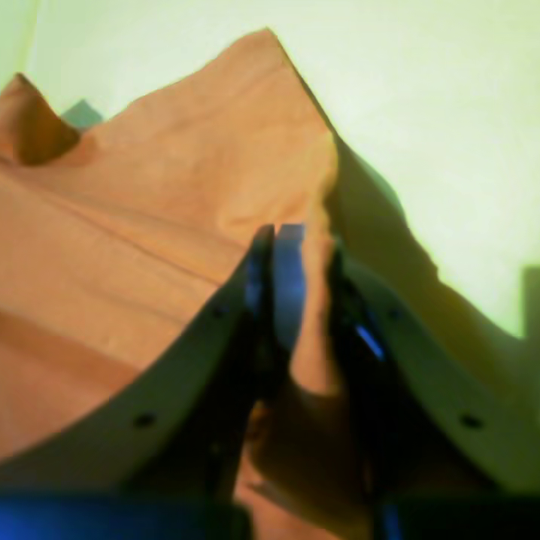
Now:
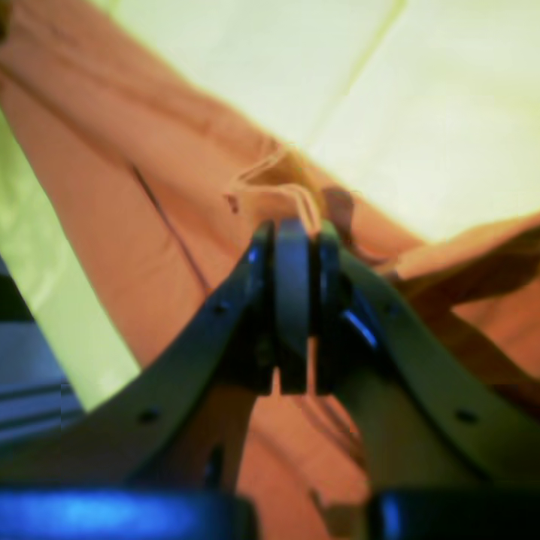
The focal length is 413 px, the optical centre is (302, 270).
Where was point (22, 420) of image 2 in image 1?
out of view
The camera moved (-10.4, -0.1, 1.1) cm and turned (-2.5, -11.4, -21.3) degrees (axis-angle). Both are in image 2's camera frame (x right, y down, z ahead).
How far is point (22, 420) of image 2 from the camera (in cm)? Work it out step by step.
Match in image 1: out of view, so can't triangulate
Depth by eye ≈ 36.8 cm
